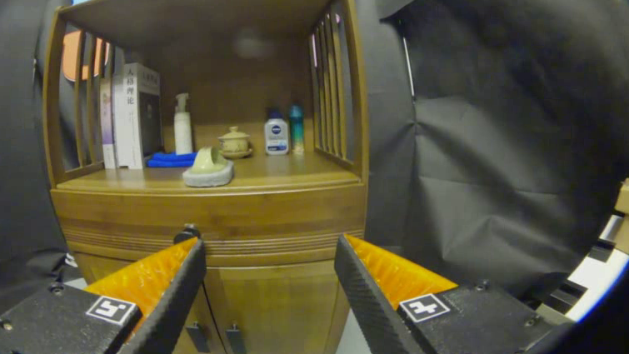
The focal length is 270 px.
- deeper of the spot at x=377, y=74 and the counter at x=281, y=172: spot at x=377, y=74
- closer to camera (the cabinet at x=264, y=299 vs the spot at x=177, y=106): cabinet at x=264, y=299
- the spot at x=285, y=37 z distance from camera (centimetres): 65.0
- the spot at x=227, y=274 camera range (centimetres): 40.5
